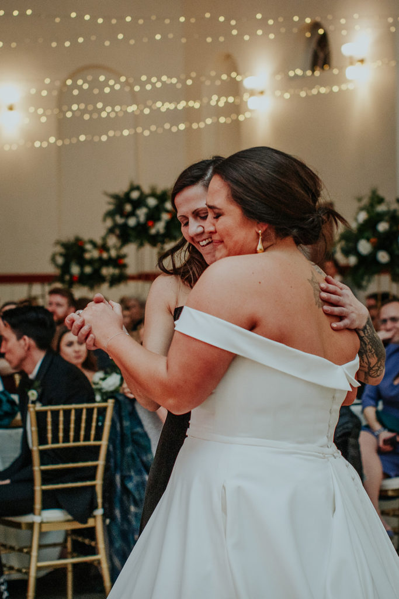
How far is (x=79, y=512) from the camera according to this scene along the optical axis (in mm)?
3410

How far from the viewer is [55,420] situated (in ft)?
11.4

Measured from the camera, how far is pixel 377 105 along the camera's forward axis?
8.08 metres

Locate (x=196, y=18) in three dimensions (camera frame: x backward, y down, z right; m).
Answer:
(-9.70, -3.99, -0.04)

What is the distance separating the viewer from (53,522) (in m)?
3.41

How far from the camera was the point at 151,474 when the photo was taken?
1.84m

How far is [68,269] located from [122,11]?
4380mm

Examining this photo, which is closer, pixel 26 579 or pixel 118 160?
pixel 26 579

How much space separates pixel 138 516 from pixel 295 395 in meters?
2.22

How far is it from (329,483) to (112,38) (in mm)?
9358

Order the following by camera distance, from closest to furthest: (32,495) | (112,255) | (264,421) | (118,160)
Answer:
(264,421), (32,495), (112,255), (118,160)

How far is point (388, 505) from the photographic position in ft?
13.8

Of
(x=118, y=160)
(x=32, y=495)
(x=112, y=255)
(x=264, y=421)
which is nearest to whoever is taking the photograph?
(x=264, y=421)

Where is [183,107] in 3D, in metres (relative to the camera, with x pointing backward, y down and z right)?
(-9.92, -2.79, -0.24)

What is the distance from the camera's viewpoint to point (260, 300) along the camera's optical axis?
1382 millimetres

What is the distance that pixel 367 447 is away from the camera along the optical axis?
3850mm

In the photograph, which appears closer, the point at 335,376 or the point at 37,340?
the point at 335,376

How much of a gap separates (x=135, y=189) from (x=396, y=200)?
2.68 meters

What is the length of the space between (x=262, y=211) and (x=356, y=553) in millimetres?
738

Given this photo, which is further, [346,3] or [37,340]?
[346,3]

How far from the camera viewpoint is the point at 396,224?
5.64 metres

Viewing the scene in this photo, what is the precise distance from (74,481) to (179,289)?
1955mm

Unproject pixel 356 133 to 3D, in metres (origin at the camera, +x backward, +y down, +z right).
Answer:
(-8.29, -2.01, 1.90)
